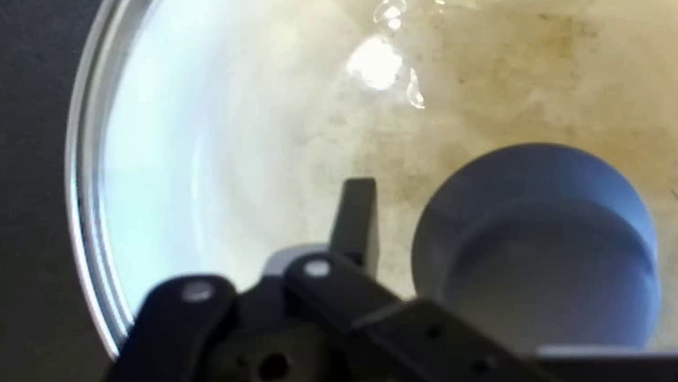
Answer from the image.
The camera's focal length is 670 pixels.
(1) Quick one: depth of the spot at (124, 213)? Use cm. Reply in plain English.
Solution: Somewhere near 22.9 centimeters.
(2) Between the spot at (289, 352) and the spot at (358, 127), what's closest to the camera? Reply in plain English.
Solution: Should be the spot at (289, 352).
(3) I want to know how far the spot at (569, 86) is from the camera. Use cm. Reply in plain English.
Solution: About 25.2 centimeters.
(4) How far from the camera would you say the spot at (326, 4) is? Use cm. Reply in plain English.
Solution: Looks like 25.1 centimeters.
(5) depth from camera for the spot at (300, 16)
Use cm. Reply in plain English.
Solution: 25.2 centimeters or so.
